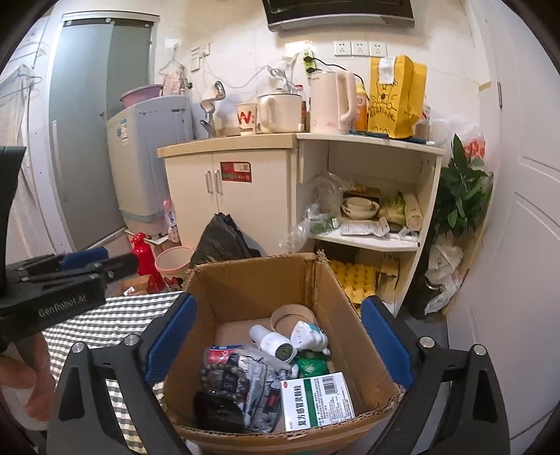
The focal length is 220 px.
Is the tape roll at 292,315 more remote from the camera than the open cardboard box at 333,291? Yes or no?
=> yes
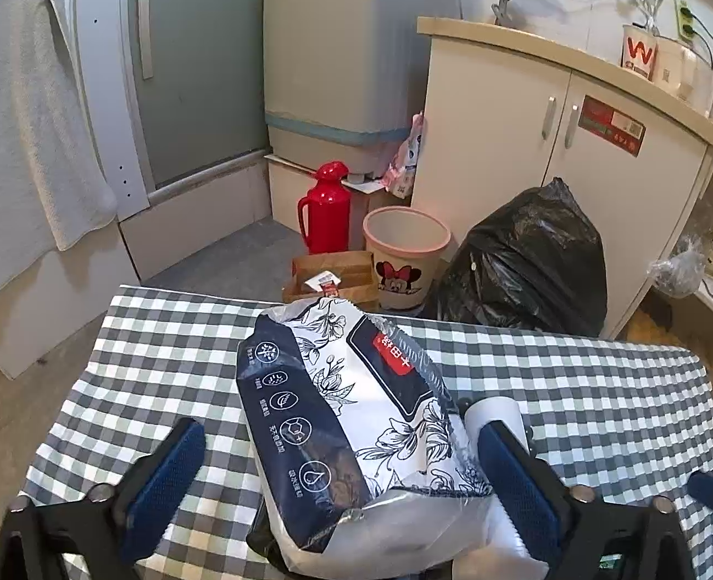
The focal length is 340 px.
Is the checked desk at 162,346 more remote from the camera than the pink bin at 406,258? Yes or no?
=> no
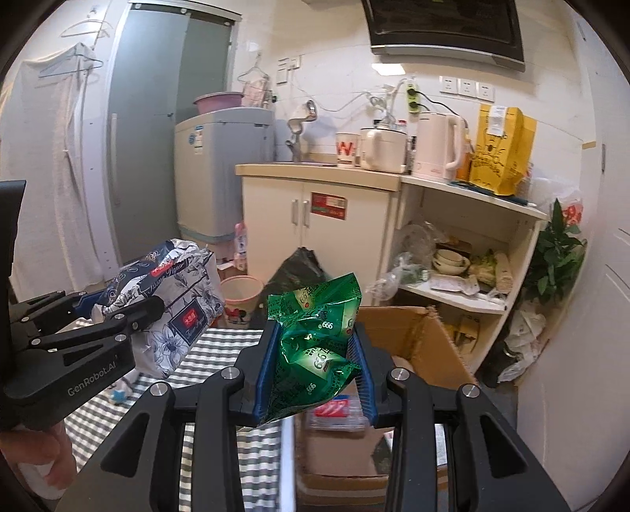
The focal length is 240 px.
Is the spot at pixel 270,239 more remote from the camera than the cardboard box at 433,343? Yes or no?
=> yes
